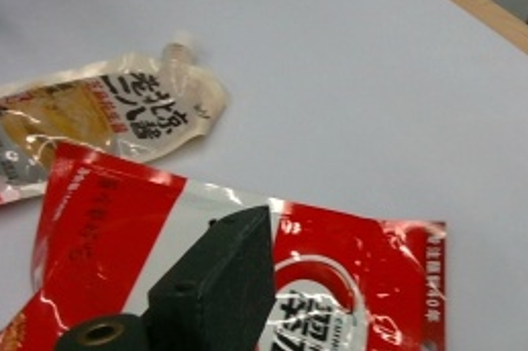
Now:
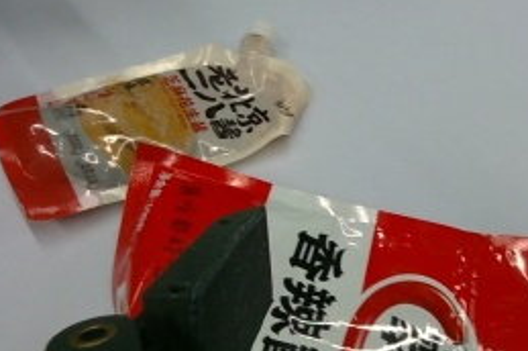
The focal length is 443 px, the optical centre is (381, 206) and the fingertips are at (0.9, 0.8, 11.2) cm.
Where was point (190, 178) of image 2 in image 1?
[109, 173]
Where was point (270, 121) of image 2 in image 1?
[188, 123]
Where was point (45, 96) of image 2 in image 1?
out of view
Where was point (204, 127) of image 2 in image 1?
[125, 128]
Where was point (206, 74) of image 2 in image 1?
[129, 80]
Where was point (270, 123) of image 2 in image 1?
[188, 125]
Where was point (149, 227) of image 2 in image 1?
[66, 216]
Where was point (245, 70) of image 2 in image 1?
[166, 77]
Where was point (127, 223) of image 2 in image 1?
[46, 213]
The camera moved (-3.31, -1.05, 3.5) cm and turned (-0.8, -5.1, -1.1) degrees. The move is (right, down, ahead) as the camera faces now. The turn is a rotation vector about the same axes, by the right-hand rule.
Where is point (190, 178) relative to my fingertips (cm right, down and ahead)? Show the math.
Same point in image 1: (109, 173)
Lens distortion: small, but there's too little parallax to triangulate reliably
Estimated depth ≈ 21.5 cm
Right of the camera = (x - centre x) · depth / focal length = (190 - 381) · 21.5 / 443 = -9.3 cm
Down from the camera = (y - centre y) · depth / focal length = (178 - 206) · 21.5 / 443 = -1.4 cm
From the fingertips = (right, down, depth) - fingertips = (-9.3, -1.4, 21.5) - (0.9, 0.8, 11.2) = (-10.2, -2.2, 10.3) cm
Between the fingers? no
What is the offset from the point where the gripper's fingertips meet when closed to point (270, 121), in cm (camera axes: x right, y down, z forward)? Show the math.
Same point in image 1: (188, 123)
Lens distortion: small
Corrected for the turn = (188, 123) rotated by (0.8, 5.1, 1.1) degrees = (234, 116)
Shift in x = 234 - 270 = -36 px
Pixels from centre = 234 - 381 = -147 px
Depth = (focal length · move right - pixels from centre · move ahead) / shift = (443 · (-3.31) - (-147) · 3.5) / (-36) = (-1466.33 - (-514.5)) / (-36) = -951.83 / (-36) = 26.4 cm
Right of the camera = (x - centre x) · depth / focal length = (270 - 381) · 26.4 / 443 = -6.6 cm
Down from the camera = (y - centre y) · depth / focal length = (121 - 206) · 26.4 / 443 = -5.1 cm
From the fingertips = (right, down, depth) - fingertips = (-6.6, -5.1, 26.4) - (0.9, 0.8, 11.2) = (-7.5, -5.9, 15.2) cm
Between the fingers? no
